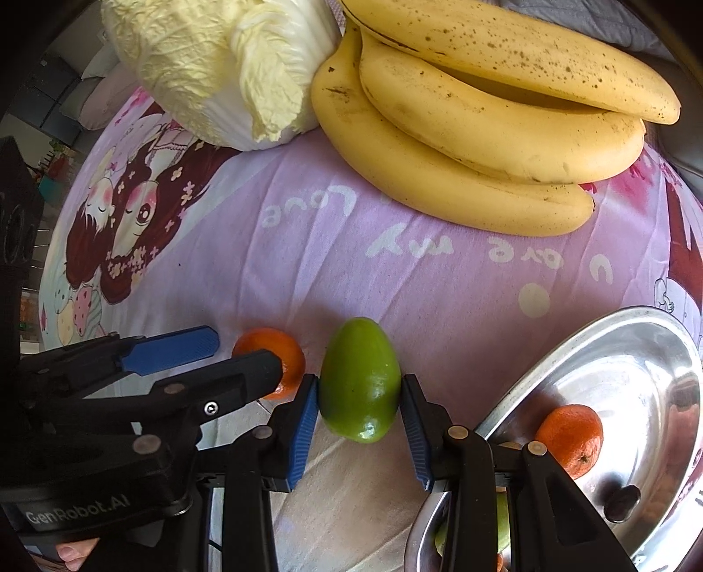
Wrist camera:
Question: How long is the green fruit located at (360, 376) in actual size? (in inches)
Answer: 2.1 inches.

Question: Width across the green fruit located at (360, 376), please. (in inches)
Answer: 1.3 inches.

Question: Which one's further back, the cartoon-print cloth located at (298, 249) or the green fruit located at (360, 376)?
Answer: The cartoon-print cloth.

